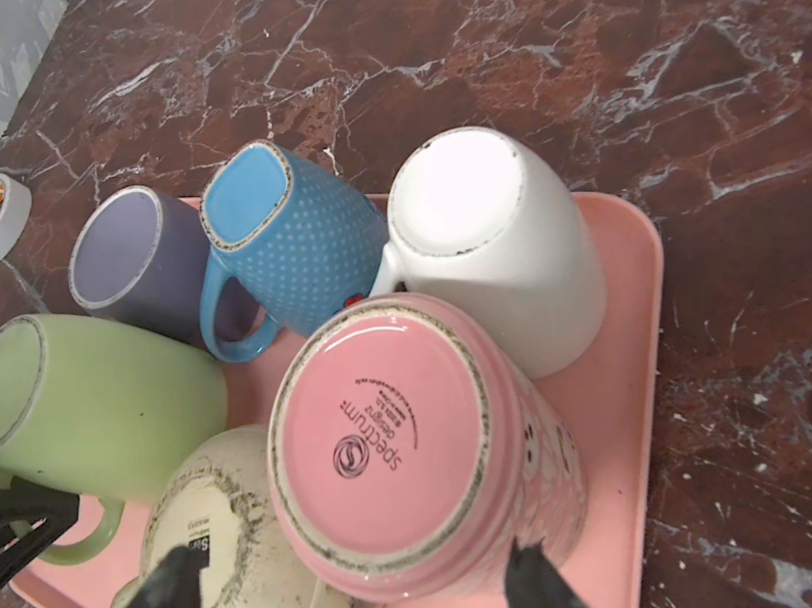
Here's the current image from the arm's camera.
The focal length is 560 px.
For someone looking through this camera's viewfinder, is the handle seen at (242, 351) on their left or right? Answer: Left.
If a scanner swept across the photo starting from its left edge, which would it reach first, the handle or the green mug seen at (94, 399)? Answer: The green mug.
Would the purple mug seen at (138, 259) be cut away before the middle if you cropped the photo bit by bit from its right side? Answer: No.
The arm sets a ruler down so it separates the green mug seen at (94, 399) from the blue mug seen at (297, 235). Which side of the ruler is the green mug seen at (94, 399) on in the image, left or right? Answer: Left.
